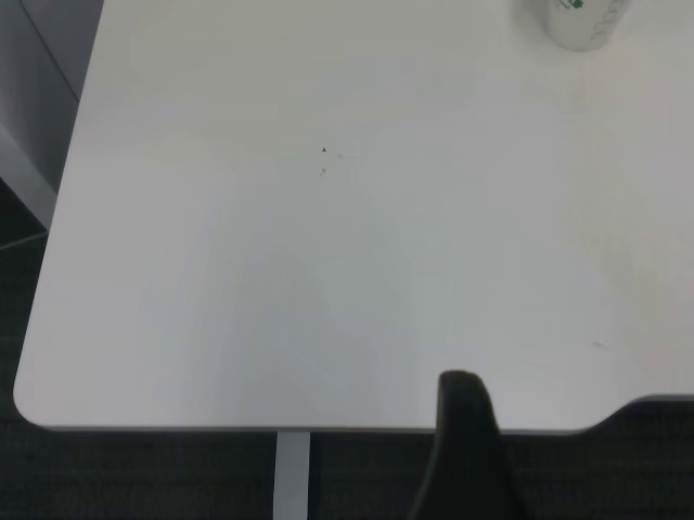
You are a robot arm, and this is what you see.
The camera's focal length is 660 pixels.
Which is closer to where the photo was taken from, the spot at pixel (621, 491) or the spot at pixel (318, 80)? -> The spot at pixel (318, 80).
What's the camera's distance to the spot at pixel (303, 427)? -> 47.3 cm.
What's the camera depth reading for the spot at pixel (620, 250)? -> 52.4 cm.
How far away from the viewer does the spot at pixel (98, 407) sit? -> 48.2 cm.
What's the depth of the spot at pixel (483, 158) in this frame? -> 56.5 cm.
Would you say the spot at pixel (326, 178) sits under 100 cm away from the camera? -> Yes.
